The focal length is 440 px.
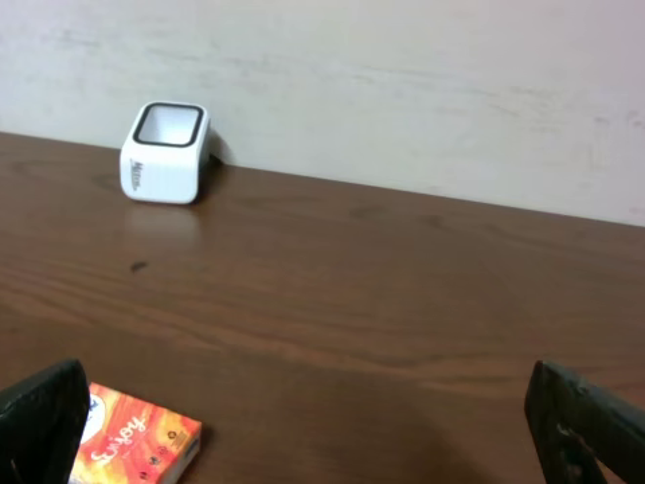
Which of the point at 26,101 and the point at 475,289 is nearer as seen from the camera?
the point at 475,289

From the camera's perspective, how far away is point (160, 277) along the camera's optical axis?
1.252ft

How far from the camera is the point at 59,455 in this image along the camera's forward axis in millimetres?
84

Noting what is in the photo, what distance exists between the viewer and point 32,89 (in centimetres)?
59.7

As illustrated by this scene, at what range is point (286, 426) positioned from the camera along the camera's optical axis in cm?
27.3

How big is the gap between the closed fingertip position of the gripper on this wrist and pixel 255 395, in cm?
21.0

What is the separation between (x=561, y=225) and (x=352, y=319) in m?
0.364

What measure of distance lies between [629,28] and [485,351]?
0.403 m

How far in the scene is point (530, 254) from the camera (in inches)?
19.75

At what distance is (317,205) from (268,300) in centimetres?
19.8

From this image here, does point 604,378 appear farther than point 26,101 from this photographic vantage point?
No

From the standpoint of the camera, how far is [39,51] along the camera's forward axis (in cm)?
57.1

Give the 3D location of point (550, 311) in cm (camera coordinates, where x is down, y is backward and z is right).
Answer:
(6.5, -41.5, 21.2)

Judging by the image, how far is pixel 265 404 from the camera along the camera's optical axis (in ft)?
0.933

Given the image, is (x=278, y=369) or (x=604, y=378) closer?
(x=278, y=369)

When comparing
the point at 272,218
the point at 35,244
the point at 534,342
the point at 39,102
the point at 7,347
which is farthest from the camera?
the point at 39,102

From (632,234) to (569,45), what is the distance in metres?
0.259

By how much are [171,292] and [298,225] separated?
0.174m

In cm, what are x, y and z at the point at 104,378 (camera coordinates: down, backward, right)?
(9.1, -28.3, -14.6)

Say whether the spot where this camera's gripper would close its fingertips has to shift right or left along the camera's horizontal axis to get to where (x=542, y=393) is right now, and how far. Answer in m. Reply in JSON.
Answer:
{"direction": "right", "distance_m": 0.049}

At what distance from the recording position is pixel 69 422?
0.087m

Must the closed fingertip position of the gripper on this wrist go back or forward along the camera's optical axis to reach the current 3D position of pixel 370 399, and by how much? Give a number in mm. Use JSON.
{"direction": "forward", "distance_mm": 205}

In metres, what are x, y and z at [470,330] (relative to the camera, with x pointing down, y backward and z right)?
(0.075, -0.377, 0.126)

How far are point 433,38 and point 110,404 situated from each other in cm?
49.5

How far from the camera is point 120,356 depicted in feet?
0.985

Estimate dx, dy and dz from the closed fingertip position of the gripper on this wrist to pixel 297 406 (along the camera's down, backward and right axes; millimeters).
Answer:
(74, -192, -12)

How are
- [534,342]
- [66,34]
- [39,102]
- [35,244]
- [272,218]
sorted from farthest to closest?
[39,102]
[66,34]
[272,218]
[35,244]
[534,342]
